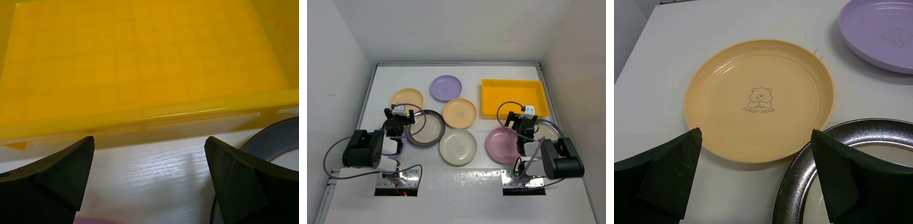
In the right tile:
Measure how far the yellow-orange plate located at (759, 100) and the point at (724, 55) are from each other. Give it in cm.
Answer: Roughly 9.7 centimeters.
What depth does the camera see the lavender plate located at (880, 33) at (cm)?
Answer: Roughly 30.4 centimeters.
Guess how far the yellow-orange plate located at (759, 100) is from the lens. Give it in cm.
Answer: Roughly 26.0 centimeters.
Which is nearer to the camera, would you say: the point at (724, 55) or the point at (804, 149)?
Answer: The point at (804, 149).
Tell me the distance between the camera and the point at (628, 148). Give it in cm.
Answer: Roughly 24.5 centimeters.
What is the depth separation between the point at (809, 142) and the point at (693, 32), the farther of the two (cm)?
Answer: Roughly 18.0 centimeters.
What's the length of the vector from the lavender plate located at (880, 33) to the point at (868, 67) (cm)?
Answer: Roughly 8.2 centimeters.
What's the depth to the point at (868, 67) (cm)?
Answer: Roughly 27.4 centimeters.
